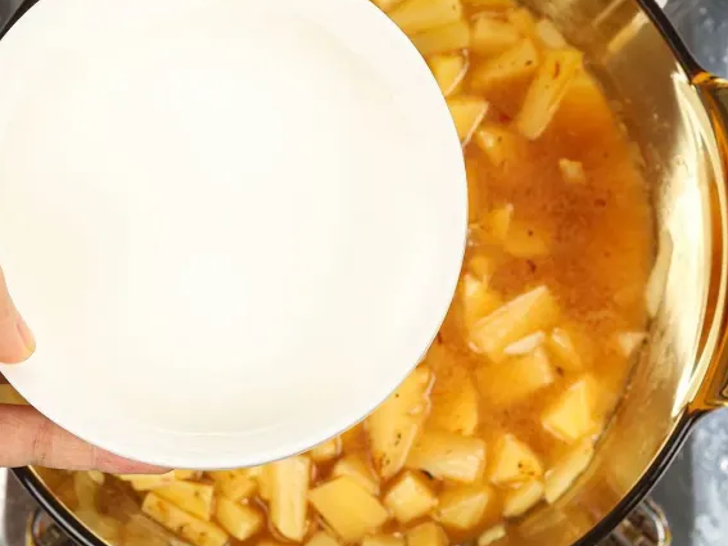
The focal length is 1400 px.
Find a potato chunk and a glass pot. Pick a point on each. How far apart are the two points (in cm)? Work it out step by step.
Potato chunk: at (398, 423), depth ~ 45.0 cm
Glass pot: at (684, 162), depth ~ 45.0 cm
Offset across the image ~ 12.4 cm
Depth offset = 45.0 - 45.0 = 0.0 cm
Distance = sqrt(offset across the image**2 + depth offset**2) = sqrt(12.4**2 + 0.0**2) = 12.4 cm
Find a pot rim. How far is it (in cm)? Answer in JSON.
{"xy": [661, 452], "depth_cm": 41.9}
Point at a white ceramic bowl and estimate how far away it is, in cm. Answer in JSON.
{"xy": [211, 202], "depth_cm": 37.8}
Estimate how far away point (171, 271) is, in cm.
37.5
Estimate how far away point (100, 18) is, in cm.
37.7
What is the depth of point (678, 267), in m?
0.453
